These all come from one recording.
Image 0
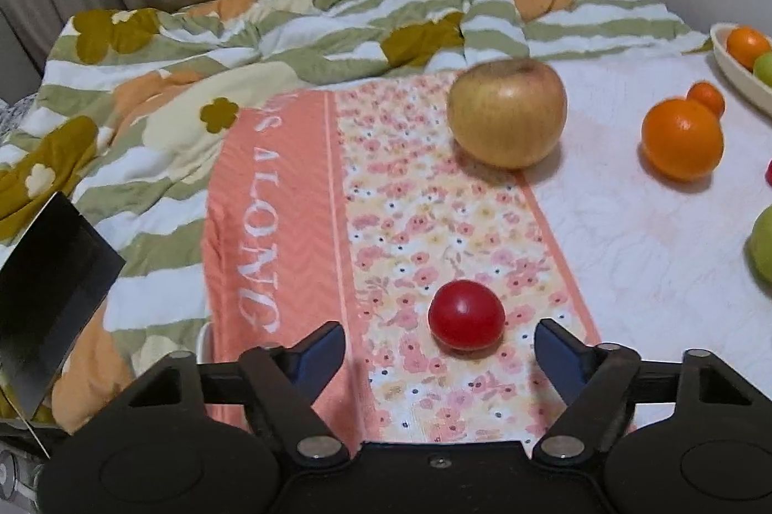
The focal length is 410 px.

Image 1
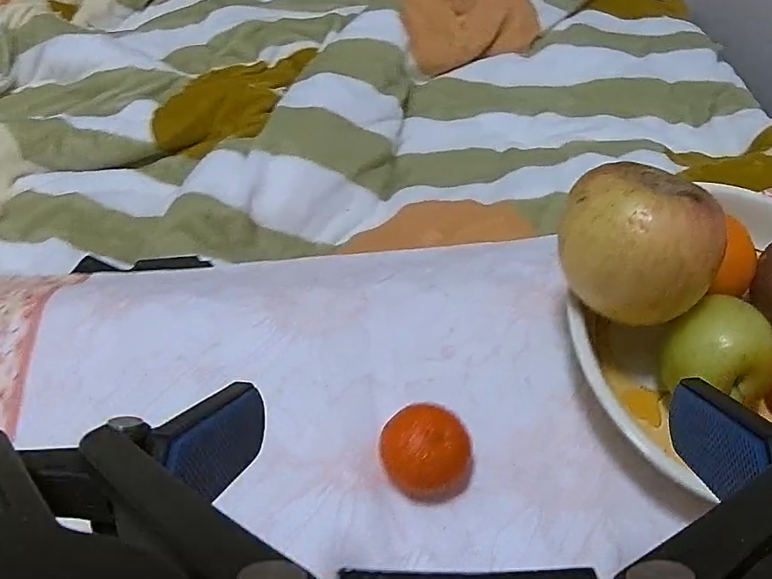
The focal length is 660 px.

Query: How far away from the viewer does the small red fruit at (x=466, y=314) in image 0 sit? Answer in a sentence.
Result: The small red fruit at (x=466, y=314) in image 0 sits about 17.2 cm away.
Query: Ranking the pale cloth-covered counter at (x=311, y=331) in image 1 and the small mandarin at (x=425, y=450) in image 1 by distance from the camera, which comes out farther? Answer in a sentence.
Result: It's the pale cloth-covered counter.
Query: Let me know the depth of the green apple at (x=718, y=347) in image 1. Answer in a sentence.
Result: It's roughly 26.0 cm from the lens.
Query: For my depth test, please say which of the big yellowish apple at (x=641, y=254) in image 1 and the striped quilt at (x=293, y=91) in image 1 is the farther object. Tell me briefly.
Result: The striped quilt, I'd say.
